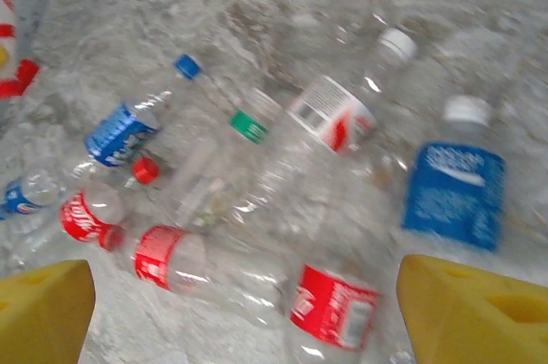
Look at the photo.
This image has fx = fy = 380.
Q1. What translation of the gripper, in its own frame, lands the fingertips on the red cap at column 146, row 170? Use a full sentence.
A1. The gripper should go 4 inches left, 6 inches down and 12 inches forward.

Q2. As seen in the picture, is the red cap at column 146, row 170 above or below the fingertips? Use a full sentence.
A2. In the picture, the red cap at column 146, row 170 is above the fingertips.

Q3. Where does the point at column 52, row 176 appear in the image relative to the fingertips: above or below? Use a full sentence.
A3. In the image, the point at column 52, row 176 is above the fingertips.

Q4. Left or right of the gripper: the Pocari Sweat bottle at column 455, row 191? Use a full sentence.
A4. To reach the Pocari Sweat bottle at column 455, row 191, the hand has to go right.

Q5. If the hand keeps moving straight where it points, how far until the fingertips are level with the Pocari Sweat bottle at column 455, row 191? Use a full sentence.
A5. Counting only the direction the gripper points, the Pocari Sweat bottle at column 455, row 191 is ahead of the jaw tips by 6 inches.

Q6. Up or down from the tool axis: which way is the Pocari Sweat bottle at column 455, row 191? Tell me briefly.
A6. Shift down.

